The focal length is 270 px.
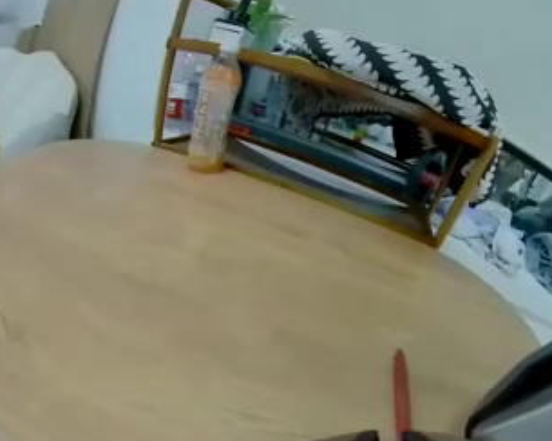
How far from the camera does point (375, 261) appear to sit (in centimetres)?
38.1

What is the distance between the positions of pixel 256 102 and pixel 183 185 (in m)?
1.17

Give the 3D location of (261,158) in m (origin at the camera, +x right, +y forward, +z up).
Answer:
(-0.044, 0.848, 0.177)

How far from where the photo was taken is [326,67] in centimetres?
47.4

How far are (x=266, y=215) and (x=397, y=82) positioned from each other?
0.29m

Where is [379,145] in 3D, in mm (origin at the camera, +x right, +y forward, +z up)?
(619, 1721, 507)

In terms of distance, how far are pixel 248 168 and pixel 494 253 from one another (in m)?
0.77

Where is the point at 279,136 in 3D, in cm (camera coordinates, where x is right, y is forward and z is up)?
(0.5, 122.1, 34.9)

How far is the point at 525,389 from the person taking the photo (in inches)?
3.55

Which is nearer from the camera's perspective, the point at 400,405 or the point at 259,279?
the point at 400,405

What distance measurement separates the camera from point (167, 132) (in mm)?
1096

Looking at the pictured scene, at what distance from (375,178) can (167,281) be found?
95.5 cm

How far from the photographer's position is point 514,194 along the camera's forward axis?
0.92m

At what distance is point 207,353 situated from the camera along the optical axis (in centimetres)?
20.1

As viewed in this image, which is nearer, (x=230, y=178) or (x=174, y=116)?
(x=230, y=178)

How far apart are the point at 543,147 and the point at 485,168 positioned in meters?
0.57

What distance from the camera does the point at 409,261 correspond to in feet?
1.34

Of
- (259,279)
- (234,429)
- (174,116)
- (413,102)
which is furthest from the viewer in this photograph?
(174,116)

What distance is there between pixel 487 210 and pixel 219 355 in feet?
3.52

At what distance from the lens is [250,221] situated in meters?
0.41

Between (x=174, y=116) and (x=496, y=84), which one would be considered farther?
(x=174, y=116)

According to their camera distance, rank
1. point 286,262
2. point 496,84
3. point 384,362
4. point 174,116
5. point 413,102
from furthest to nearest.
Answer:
point 174,116 > point 496,84 > point 413,102 > point 286,262 > point 384,362

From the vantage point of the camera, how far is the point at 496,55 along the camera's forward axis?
2.253 feet
